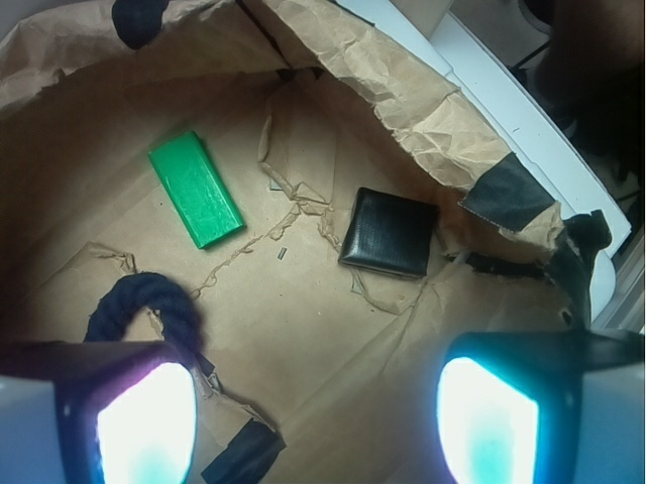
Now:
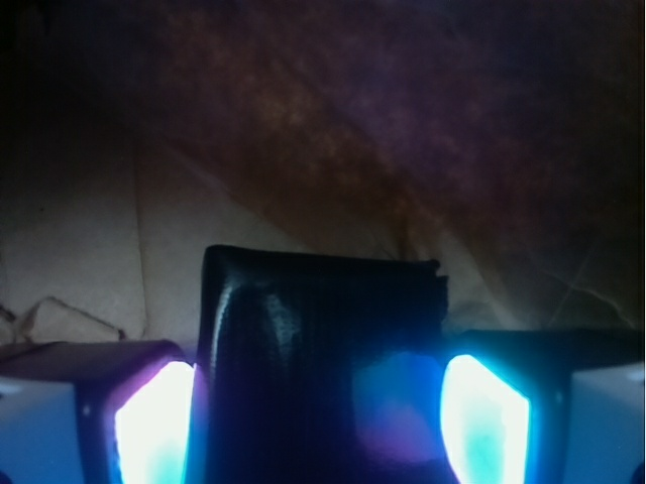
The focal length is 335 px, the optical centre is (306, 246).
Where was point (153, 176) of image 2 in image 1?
[343, 146]
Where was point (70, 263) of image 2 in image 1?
[310, 172]
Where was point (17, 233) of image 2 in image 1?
[294, 157]
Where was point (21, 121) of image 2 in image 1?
[298, 112]
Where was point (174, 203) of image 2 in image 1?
[348, 158]
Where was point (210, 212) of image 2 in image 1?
[360, 165]
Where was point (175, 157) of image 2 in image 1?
[352, 140]
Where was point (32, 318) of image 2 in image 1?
[296, 187]
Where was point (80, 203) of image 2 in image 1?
[316, 151]
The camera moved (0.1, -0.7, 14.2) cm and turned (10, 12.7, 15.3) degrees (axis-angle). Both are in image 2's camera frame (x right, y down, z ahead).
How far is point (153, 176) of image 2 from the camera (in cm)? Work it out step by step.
Match in image 1: (343, 146)
Lens distortion: small
With the camera's turn undone = (343, 146) rotated by (-10, -12.7, -15.3) degrees = (250, 210)
Parallax in x = 250 − 153 = 97 px
Pixels from centre = 250 − 306 = -56 px
Depth = (focal length × move right − pixels from centre × move ahead) ÷ parallax = (335 × 0.1 − (-56) × 14.2) ÷ 97 = (33.5 − (-795.2)) ÷ 97 = 828.7 ÷ 97 = 8.5 cm
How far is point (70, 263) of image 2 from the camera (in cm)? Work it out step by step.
Match in image 1: (310, 172)
Lens distortion: too large to triangulate
Estimated depth ≈ 7.2 cm
